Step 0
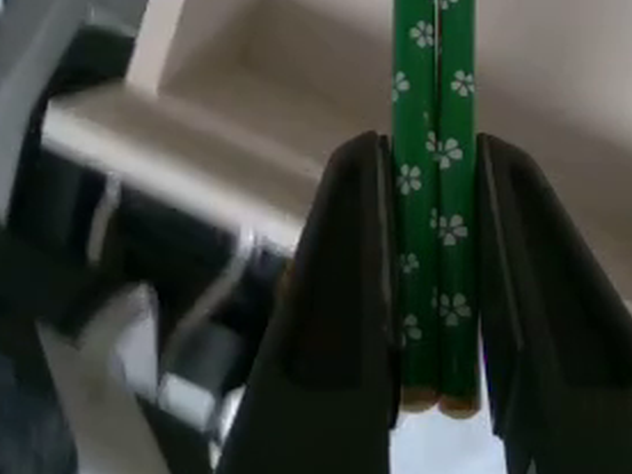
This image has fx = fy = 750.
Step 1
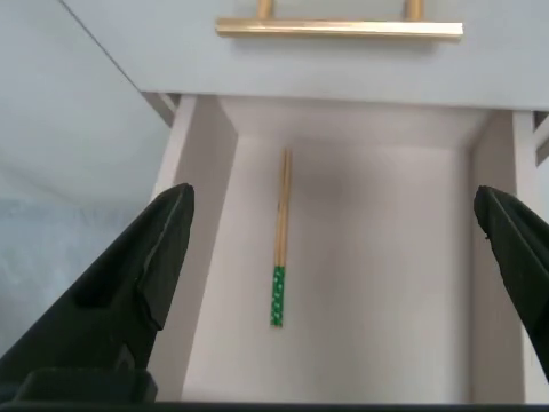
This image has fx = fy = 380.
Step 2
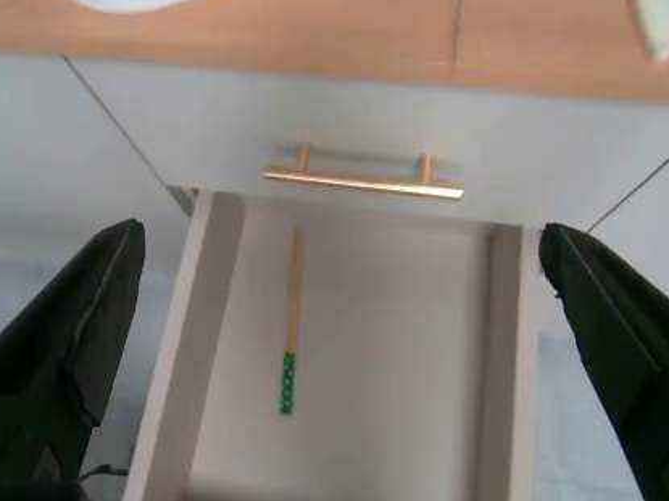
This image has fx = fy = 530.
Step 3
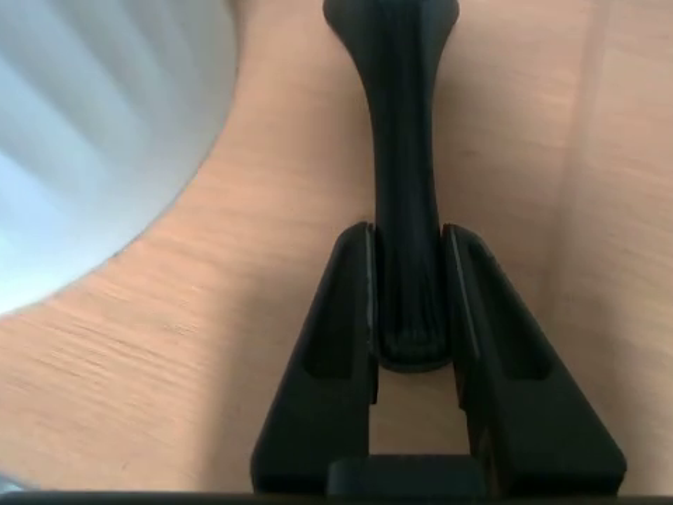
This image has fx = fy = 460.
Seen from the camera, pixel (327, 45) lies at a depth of 171mm.
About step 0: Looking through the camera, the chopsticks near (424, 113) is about 140mm away.
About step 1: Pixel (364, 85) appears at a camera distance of 259mm.
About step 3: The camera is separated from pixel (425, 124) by 141mm.
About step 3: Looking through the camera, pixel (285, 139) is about 162mm away.
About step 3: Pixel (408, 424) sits 130mm from the camera.
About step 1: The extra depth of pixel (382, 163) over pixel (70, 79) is 125mm.
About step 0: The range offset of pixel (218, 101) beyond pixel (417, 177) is 284mm.
